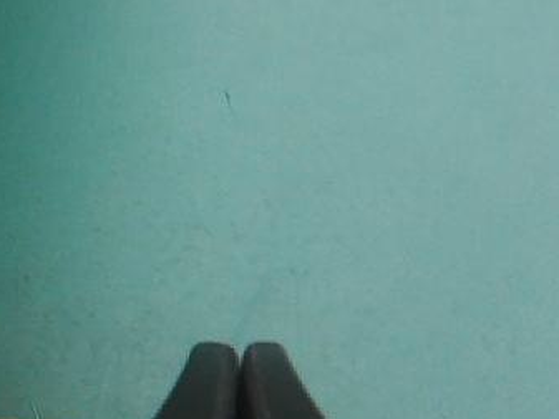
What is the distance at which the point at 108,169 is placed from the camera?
352 millimetres

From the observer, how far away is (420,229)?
1.145 feet

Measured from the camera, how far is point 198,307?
330 millimetres

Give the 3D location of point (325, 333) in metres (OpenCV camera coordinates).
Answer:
(0.018, 0.049, 0.329)

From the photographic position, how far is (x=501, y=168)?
363mm

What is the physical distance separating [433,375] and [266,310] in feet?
0.227

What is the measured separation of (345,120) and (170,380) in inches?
5.43

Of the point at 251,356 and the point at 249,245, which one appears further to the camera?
the point at 249,245

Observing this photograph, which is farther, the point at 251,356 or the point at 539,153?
the point at 539,153

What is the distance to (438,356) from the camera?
328 millimetres

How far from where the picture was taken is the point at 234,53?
378 millimetres

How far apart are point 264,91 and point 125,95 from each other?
6.3cm

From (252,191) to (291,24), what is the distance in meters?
0.089

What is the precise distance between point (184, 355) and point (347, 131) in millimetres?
122

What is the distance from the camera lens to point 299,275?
338 mm

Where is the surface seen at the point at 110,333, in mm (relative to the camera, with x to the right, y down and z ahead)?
(-67, 49, 324)

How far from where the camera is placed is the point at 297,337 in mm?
328

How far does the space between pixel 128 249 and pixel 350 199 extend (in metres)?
0.097

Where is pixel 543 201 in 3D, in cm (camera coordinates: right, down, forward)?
(11.2, -0.4, 35.8)

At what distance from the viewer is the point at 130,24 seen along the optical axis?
1.252 ft

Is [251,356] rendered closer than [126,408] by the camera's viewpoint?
Yes
